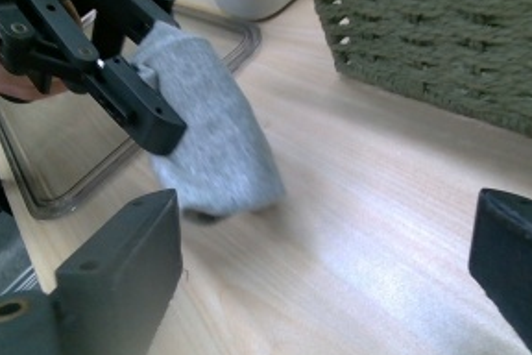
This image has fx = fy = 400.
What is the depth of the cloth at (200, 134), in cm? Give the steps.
Real size: about 8.0 cm
Opposite edges: (151, 32), (238, 214)
Size in the image = sqrt((238 - 151)^2 + (214 - 32)^2) = 202 px
Depth = focal length * real size / size in the image = 400 * 8.0 / 202 = 15.8 cm
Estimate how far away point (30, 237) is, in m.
0.25
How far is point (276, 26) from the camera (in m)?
0.30
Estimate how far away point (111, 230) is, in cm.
8.0
